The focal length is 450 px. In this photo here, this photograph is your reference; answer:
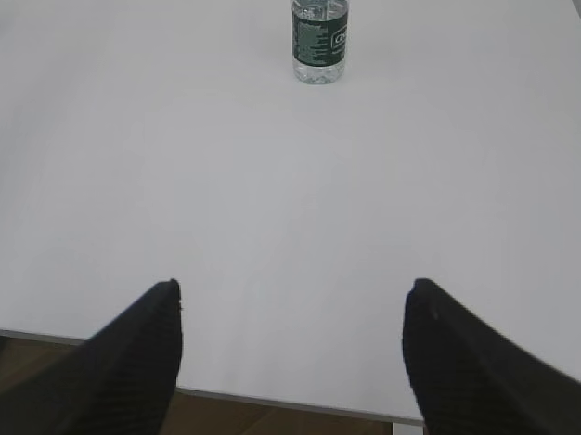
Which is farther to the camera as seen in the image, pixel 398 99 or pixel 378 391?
pixel 398 99

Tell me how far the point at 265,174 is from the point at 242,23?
10.38 inches

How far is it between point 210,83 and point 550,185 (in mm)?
373

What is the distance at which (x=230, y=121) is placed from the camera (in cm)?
48.9

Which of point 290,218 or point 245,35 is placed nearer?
point 290,218

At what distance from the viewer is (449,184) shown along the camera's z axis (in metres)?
0.431

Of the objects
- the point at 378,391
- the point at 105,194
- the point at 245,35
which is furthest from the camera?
the point at 245,35

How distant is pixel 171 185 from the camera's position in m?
0.439

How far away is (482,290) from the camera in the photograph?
0.368 metres

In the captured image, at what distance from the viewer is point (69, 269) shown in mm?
389

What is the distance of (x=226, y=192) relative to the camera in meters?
0.432

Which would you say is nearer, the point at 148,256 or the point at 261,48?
the point at 148,256

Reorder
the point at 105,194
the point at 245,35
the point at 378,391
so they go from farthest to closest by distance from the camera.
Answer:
the point at 245,35, the point at 105,194, the point at 378,391

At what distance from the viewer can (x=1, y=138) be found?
0.479 metres

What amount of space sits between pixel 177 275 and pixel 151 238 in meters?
0.046

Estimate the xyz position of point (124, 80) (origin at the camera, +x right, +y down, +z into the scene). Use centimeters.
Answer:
(-19.3, -16.1, 53.1)

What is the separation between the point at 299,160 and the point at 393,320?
0.596 ft

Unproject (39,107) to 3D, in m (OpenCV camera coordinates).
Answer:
(-0.278, -0.122, 0.506)

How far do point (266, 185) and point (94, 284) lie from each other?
17.2 cm

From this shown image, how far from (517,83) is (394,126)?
0.161 meters

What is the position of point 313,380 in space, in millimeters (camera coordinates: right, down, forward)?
(16, 117, 333)

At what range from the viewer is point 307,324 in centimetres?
35.6

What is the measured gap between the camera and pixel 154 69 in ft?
1.776
